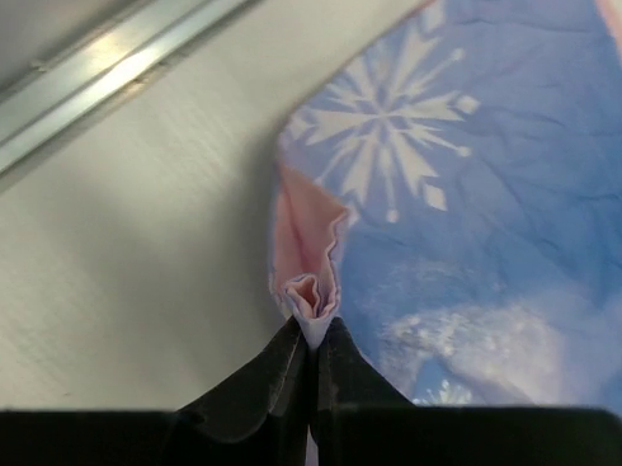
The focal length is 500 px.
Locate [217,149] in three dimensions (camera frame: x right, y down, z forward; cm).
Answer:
(-4.5, -4.1, 24.9)

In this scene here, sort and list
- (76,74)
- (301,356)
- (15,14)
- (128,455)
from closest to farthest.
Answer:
1. (128,455)
2. (301,356)
3. (15,14)
4. (76,74)

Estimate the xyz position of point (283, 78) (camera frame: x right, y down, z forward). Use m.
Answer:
(-0.013, -0.078, 0.258)

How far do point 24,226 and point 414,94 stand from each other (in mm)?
201

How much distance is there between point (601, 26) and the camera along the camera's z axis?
321 millimetres

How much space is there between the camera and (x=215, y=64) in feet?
0.807

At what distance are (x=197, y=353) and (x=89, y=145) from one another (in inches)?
4.40

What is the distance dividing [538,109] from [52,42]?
0.262 meters

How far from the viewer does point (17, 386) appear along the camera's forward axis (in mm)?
228

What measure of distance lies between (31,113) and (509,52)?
25.3 cm

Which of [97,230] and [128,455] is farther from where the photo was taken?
[97,230]

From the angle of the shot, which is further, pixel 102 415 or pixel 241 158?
pixel 241 158

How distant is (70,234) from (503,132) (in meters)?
0.239

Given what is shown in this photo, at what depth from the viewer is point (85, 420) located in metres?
0.033

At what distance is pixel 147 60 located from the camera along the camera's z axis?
9.43 inches

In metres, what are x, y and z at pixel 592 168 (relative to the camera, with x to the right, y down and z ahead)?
(0.185, -0.043, 0.319)

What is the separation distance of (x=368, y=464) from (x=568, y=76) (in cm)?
33.6

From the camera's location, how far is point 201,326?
254mm

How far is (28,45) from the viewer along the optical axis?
22.4 cm

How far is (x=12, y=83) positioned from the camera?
0.230m

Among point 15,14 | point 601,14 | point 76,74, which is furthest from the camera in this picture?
point 601,14

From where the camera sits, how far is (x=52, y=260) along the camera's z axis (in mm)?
228
